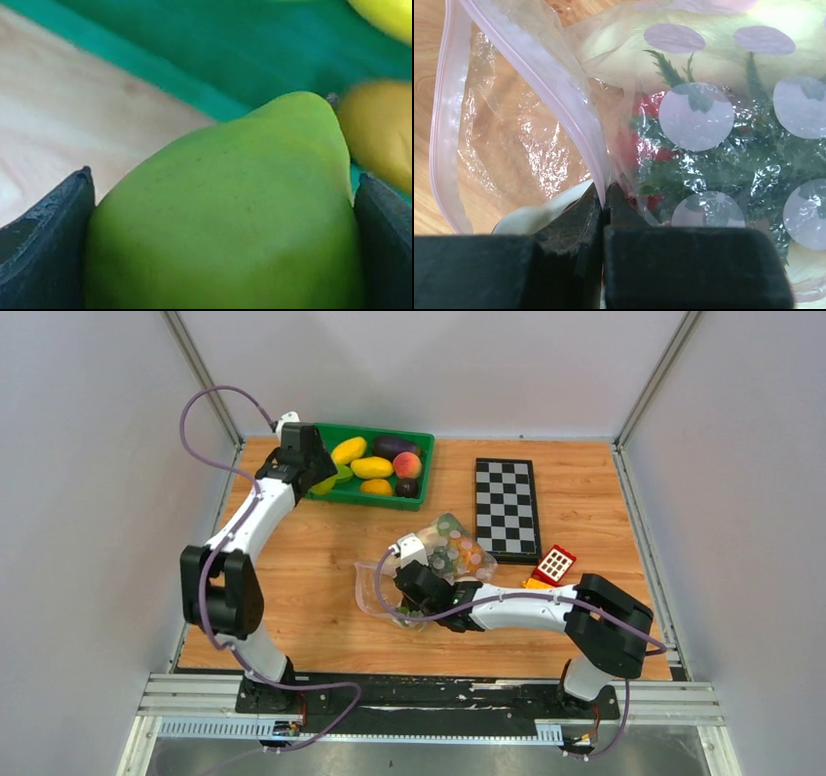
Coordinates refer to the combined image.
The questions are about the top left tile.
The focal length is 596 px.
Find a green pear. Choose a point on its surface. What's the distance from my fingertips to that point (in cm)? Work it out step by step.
Where the fingertips would meet: pixel (230, 189), depth: about 14.9 cm
Green pear: pixel (225, 280), depth: about 11.0 cm
Ahead = object depth - fingertip depth = 11.0 - 14.9 = -3.9 cm
Right of the fingertips: about 0.0 cm
Down from the fingertips: about 1.2 cm
Straight-line distance = sqrt(ahead^2 + right^2 + down^2) = sqrt((-3.9)^2 + 0.0^2 + 1.2^2) = 4.1 cm
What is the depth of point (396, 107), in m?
0.287
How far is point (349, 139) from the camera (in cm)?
29.5
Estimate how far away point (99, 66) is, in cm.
31.0
